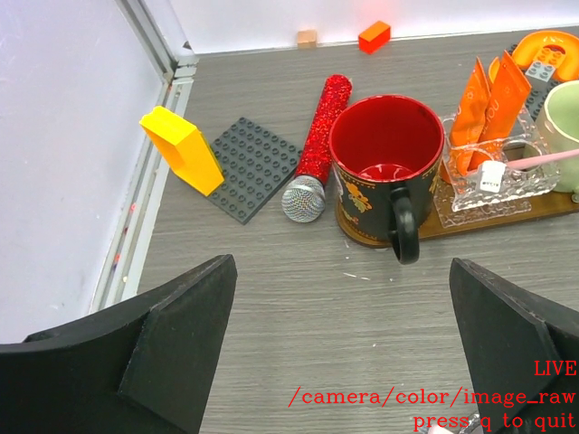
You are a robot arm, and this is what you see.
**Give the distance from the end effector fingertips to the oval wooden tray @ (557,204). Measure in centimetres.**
36.6 cm

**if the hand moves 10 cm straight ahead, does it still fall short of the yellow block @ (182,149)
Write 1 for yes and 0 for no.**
1

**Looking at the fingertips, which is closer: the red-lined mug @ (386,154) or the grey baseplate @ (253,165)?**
the red-lined mug

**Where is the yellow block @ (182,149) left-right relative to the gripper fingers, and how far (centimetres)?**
left by 17.8 cm

